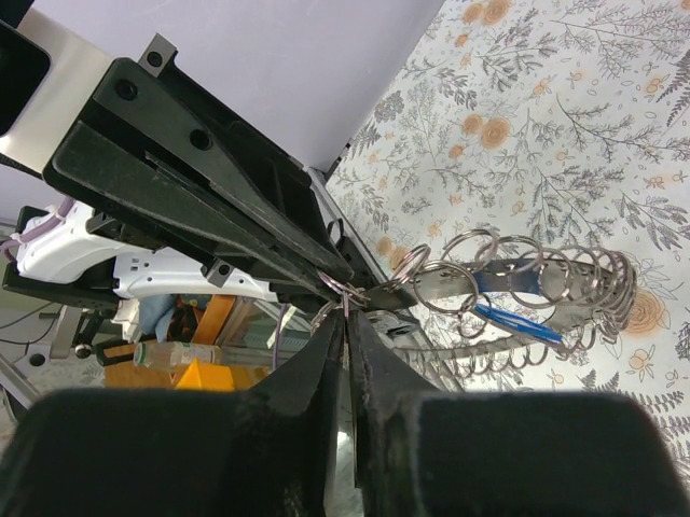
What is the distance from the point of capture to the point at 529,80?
1.607 feet

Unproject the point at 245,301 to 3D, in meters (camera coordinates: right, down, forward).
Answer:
(-0.220, 0.080, 0.898)

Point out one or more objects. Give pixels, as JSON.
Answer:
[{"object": "keyring", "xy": [595, 287]}, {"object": "blue-tagged key", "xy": [515, 321]}]

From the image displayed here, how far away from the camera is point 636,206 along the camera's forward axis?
0.377 m

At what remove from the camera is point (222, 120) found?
201mm

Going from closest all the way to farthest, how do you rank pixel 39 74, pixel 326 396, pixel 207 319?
1. pixel 326 396
2. pixel 39 74
3. pixel 207 319

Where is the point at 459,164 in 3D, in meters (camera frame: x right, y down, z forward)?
(0.142, -0.127, 0.541)

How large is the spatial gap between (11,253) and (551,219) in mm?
564

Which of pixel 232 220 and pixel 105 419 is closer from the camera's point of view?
pixel 105 419

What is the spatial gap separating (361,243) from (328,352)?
0.555 m

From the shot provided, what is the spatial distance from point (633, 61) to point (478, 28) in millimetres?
228

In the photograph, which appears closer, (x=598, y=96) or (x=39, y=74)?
(x=39, y=74)

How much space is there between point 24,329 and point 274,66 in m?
0.658

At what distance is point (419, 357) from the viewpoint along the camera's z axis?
1.706 feet

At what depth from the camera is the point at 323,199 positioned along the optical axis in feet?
2.468

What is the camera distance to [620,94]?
410mm

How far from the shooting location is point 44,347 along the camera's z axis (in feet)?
2.523

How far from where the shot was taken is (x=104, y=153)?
0.161m
